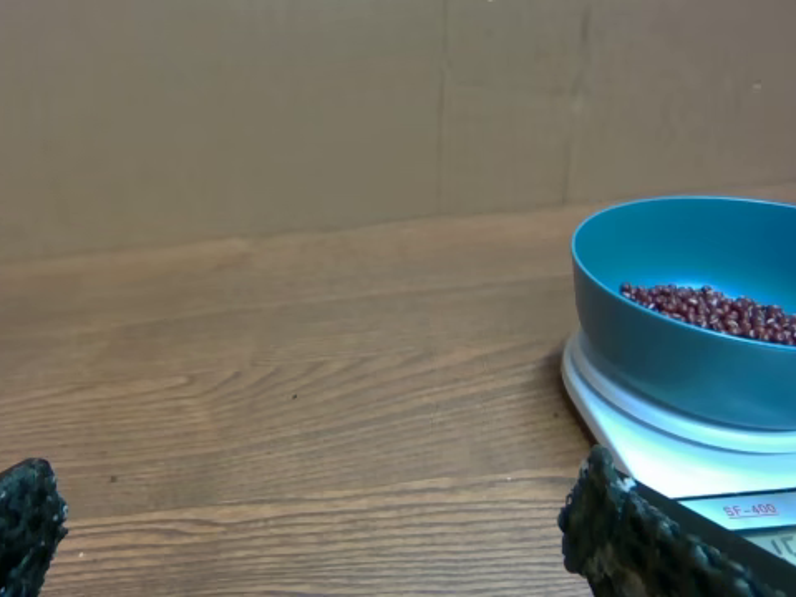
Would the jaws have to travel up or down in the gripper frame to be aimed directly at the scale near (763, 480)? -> down
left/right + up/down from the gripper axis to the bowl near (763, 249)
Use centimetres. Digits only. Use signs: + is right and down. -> (27.3, 4.6)
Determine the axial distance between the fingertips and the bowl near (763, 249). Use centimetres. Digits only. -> 24.3
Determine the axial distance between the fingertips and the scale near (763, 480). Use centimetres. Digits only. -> 12.2
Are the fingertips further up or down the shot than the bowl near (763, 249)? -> down
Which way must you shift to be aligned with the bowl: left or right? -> right
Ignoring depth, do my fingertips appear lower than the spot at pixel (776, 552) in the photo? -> no
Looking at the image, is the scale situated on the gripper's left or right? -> right
